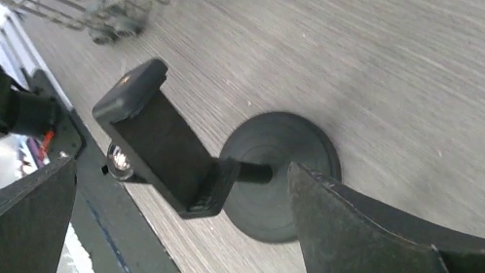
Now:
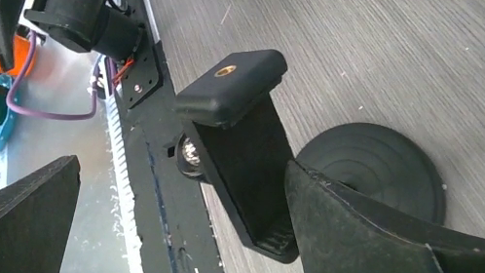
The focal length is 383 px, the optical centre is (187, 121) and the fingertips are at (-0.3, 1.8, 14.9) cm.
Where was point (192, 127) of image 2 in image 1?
[111, 127]
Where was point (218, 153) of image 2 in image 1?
[134, 143]
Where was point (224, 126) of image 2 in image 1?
[131, 114]
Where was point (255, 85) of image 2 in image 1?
[147, 82]
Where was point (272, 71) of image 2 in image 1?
[157, 72]
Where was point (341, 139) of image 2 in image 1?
[246, 133]
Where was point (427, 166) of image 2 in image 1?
[313, 130]
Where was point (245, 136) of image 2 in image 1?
[151, 126]
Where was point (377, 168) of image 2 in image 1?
[278, 144]
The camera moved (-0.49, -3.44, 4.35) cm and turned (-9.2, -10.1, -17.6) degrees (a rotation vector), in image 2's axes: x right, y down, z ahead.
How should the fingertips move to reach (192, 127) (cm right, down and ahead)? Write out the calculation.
Match in image 1: (111, 127)
Lens distortion: small
Corrected for the turn = (111, 127) rotated by (9.2, 10.1, 17.6) degrees = (189, 53)
Shift in y = 53 - 127 = -74 px
Pixels from centre = 53 - 121 = -68 px
Depth = (focal length · move down - pixels from centre · move ahead) / shift = (383 · (-3.44) - (-68) · 4.35) / (-74) = (-1317.52 - (-295.8)) / (-74) = -1021.72 / (-74) = 13.8 cm
Right of the camera = (x - centre x) · depth / focal length = (192 - 187) · 13.8 / 383 = 0.2 cm
Down from the camera = (y - centre y) · depth / focal length = (127 - 121) · 13.8 / 383 = 0.2 cm
Offset = (right, down, depth) - fingertips = (0.2, 0.2, 13.8) - (-0.3, 1.8, 14.9) = (0.5, -1.6, -1.1) cm
Between the fingers? no
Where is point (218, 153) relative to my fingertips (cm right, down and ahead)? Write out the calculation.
Match in image 1: (134, 143)
Lens distortion: small
Corrected for the turn = (134, 143) rotated by (9.2, 10.1, 17.6) degrees = (206, 75)
Shift in y = 75 - 153 = -78 px
Pixels from centre = 75 - 121 = -46 px
Depth = (focal length · move down - pixels from centre · move ahead) / shift = (383 · (-3.44) - (-46) · 4.35) / (-78) = (-1317.52 - (-200.1)) / (-78) = -1117.42 / (-78) = 14.3 cm
Right of the camera = (x - centre x) · depth / focal length = (218 - 187) · 14.3 / 383 = 1.2 cm
Down from the camera = (y - centre y) · depth / focal length = (153 - 121) · 14.3 / 383 = 1.2 cm
Offset = (right, down, depth) - fingertips = (1.2, 1.2, 14.3) - (-0.3, 1.8, 14.9) = (1.5, -0.6, -0.6) cm
Between the fingers? yes
